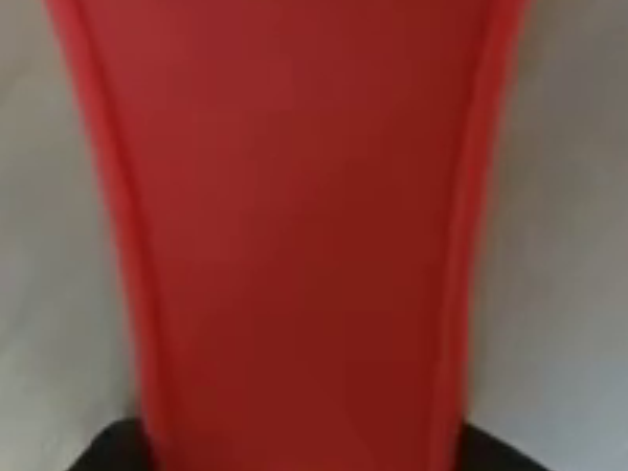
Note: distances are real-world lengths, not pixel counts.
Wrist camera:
Query: Give me the direct distance from point (92, 243) to point (620, 149). Tell me briefly.
Result: About 0.047 metres apart.
Query: Distance of point (208, 149) relative to point (224, 337)? Tell me briefly.
Result: roughly 0.018 metres
Query: Is point (224, 337) out past 0.04 metres from the camera? Answer yes or no.
Result: yes
Query: Work out how far point (208, 149) is from the camera's viewpoint. Tell me briefly.
Result: 0.084 metres from the camera.
Query: Please report the distance between the lens and point (20, 368). Tell me briefly.
Result: 0.099 metres.
